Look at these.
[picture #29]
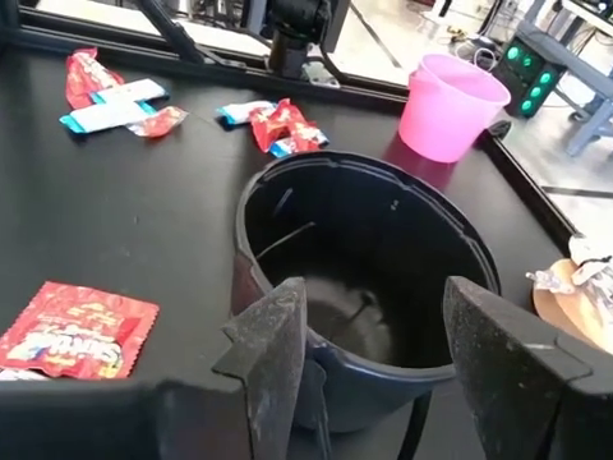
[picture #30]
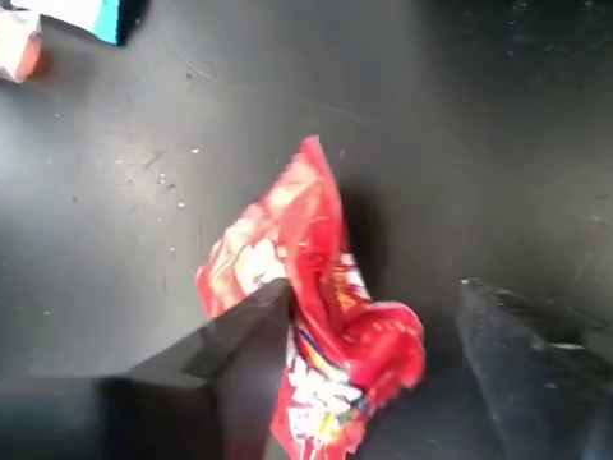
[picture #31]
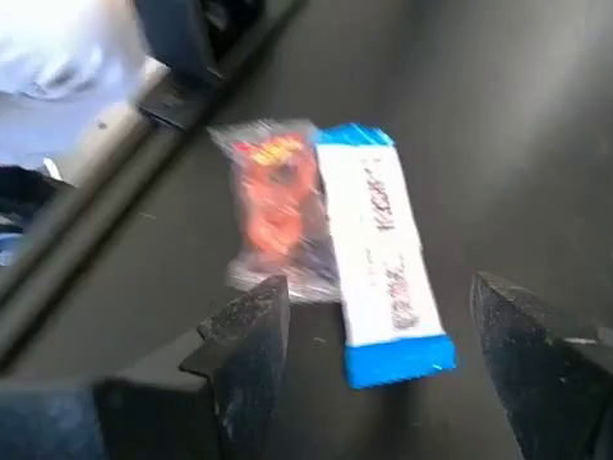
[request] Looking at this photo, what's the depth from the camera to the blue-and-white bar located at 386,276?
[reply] 14.3 cm.
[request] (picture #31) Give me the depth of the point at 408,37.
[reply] 19.9 cm.
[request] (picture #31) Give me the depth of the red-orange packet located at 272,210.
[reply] 15.4 cm.
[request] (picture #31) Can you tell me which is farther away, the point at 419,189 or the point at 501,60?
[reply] The point at 501,60.
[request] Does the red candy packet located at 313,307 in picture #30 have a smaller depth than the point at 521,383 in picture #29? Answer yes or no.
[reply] No.
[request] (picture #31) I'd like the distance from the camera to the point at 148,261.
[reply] 14.6 cm.
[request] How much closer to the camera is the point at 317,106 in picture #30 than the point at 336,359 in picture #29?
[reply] 6.1 cm.
